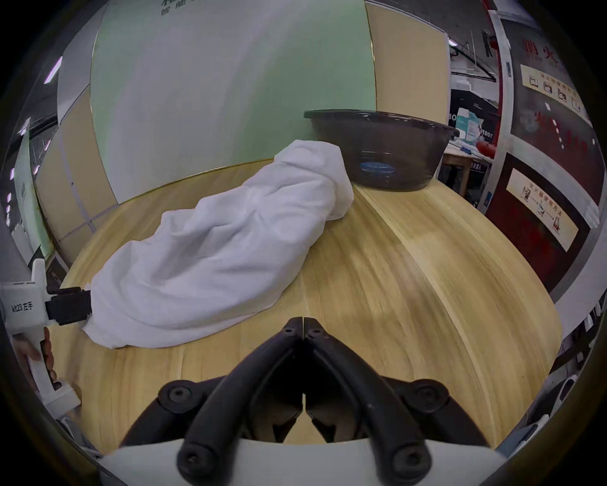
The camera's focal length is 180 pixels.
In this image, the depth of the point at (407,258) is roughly 7.8 inches.
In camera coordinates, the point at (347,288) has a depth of 7.0 inches.
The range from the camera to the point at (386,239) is 9.0 inches.
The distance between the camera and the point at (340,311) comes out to 6.3 inches.
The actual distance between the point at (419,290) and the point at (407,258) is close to 1.9 inches.
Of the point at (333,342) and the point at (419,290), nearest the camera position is the point at (333,342).
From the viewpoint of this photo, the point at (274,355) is 2.8 inches away.
